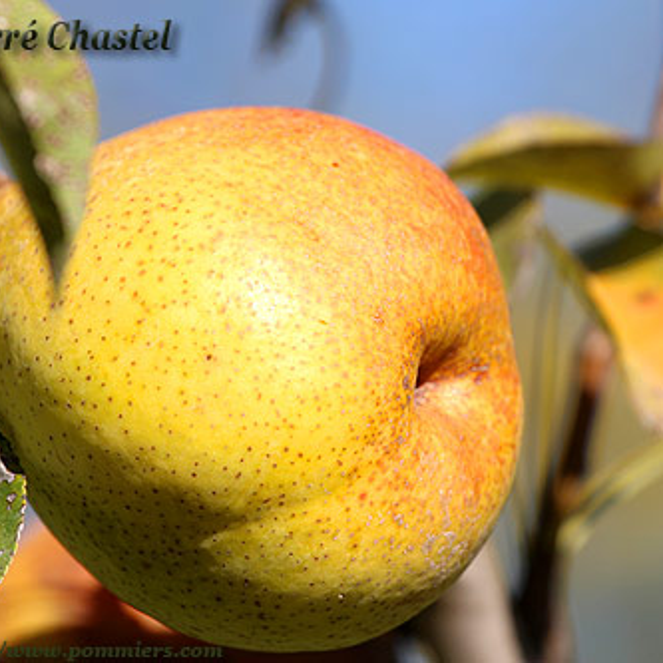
camera-to-ripe pear at column 253, row 375 distance - 19.8 cm.
camera-to-surface at column 369, row 371 distance - 20.5 cm.
depth of the surface at column 221, row 526 - 20.6 cm.
real distance the ripe pear at column 253, row 375 to the surface at column 369, row 371 - 1.7 cm.
the surface at column 425, row 210 → the surface at column 417, row 315 length - 1.6 cm.
camera-to-surface at column 417, row 315 distance - 21.4 cm.
camera depth of the surface at column 425, row 210 - 22.0 cm.
